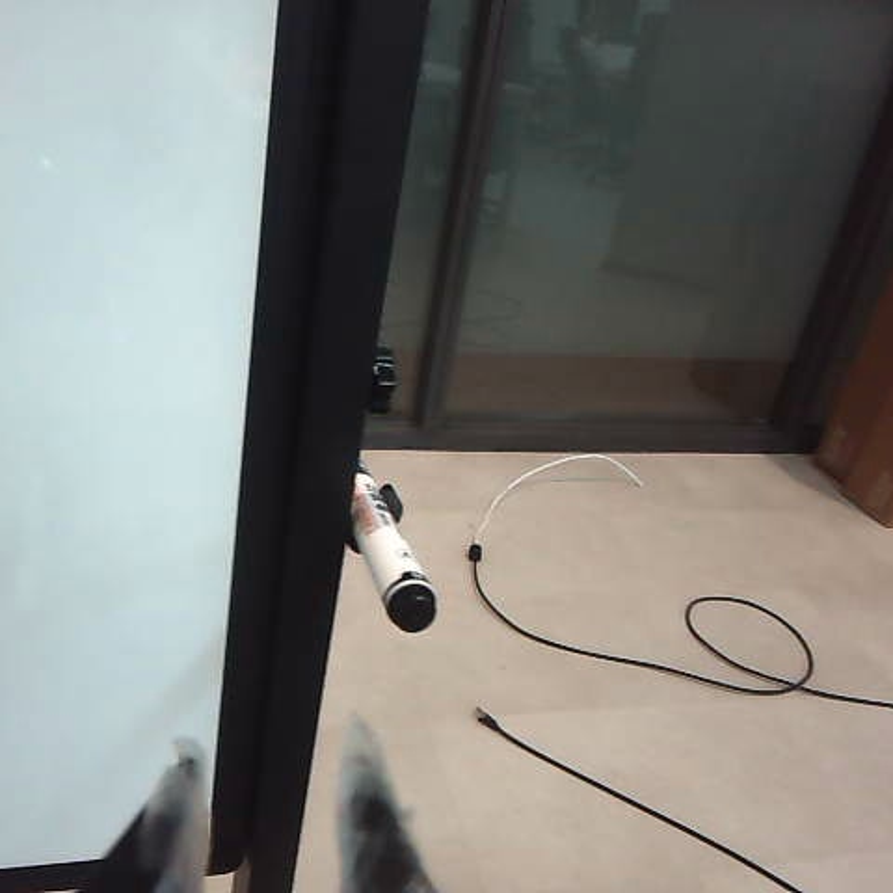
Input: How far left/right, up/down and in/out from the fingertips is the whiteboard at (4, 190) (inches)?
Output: 3.4 to the left, then 0.8 up, then 6.4 forward
